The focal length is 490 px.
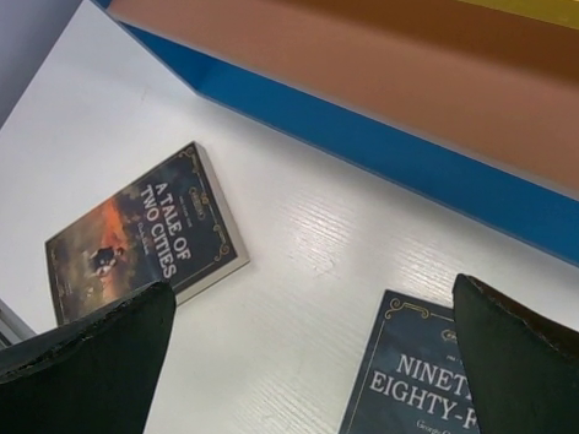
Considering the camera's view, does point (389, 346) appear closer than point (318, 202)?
Yes

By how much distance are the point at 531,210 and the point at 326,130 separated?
0.642 ft

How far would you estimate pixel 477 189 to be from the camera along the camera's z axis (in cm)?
38.0

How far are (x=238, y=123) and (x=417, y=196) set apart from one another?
0.210 meters

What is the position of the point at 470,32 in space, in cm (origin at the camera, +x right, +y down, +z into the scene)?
(10.5, -10.7, 27.4)

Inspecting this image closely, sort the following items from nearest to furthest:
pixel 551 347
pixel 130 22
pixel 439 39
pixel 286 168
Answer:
pixel 551 347
pixel 439 39
pixel 130 22
pixel 286 168

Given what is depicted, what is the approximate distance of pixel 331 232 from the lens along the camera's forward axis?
0.431m

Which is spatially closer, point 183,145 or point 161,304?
point 161,304

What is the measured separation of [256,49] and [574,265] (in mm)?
277

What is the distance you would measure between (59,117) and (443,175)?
48.9cm

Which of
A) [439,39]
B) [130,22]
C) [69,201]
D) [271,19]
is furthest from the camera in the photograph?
[69,201]

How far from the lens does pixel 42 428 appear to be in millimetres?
83

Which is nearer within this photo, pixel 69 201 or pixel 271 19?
pixel 271 19

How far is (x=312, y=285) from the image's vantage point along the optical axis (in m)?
0.423

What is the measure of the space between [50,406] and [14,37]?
0.735 meters

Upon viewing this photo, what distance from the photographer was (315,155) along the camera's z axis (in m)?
0.464

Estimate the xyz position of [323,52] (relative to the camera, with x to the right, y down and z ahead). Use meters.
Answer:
(0.022, -0.107, 0.316)

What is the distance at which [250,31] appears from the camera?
348 mm

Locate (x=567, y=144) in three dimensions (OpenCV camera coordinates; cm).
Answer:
(14.1, -3.7, 23.5)

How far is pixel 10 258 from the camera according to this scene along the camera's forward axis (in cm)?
59.3

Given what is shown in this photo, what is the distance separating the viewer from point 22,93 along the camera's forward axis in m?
0.721

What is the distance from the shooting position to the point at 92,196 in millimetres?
566

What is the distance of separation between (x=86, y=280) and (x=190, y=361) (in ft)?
0.473
